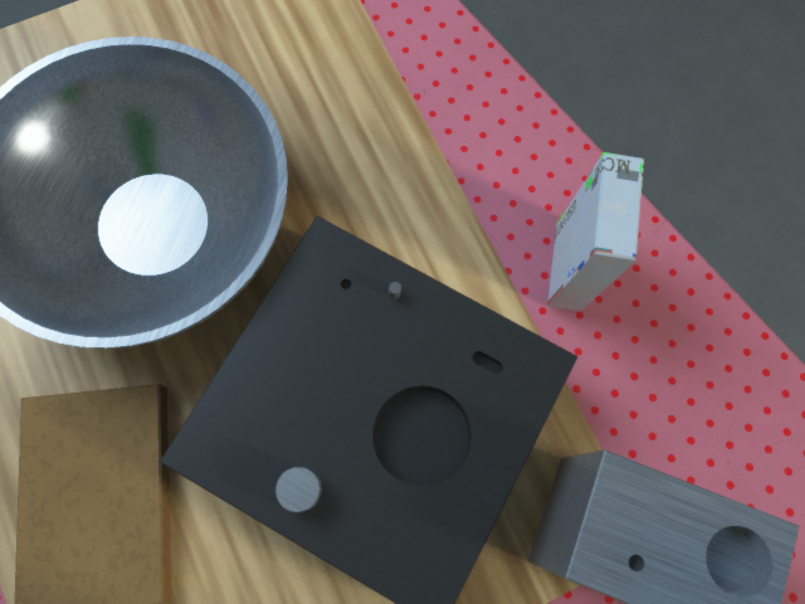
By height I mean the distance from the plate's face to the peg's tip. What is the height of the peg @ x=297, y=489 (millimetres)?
10 mm

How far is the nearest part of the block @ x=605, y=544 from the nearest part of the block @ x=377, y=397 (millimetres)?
17 mm

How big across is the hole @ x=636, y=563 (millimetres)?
5 mm

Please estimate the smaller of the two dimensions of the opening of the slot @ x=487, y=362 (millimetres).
5 mm

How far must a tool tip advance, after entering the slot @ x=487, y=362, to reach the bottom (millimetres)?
5 mm

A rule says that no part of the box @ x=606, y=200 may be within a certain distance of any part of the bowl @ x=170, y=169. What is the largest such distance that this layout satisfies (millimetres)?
109 mm

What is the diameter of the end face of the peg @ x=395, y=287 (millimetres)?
5 mm

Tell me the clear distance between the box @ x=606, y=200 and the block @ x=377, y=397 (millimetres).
24 mm

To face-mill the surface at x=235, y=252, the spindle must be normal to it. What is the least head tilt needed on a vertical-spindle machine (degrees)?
43 degrees

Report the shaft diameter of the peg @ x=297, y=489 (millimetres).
14 mm

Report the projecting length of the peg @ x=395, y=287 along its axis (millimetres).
7 mm

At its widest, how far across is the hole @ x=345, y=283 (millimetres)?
4 mm

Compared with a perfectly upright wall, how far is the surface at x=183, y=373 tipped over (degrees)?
90 degrees

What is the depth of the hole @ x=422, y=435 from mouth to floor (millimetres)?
8 mm

